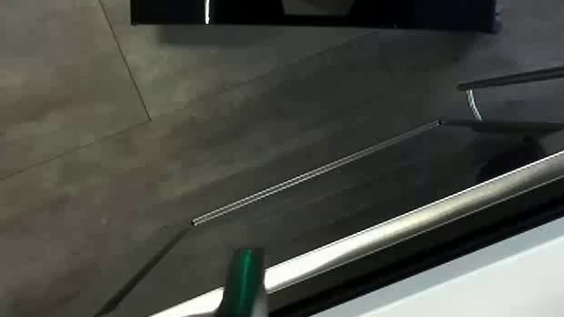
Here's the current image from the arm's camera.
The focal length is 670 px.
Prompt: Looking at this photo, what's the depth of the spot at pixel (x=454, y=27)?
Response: About 47.7 in.

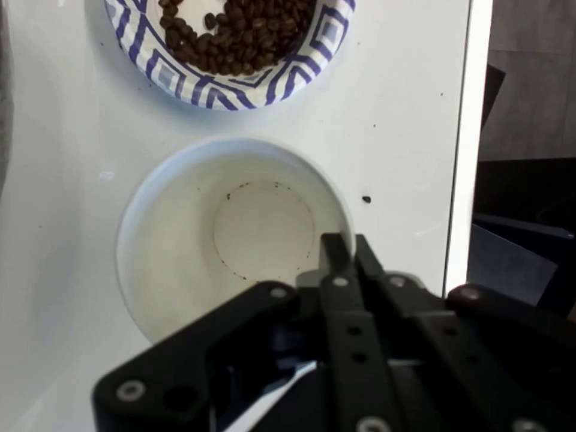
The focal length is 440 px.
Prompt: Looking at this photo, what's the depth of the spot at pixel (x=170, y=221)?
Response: About 7.5 in.

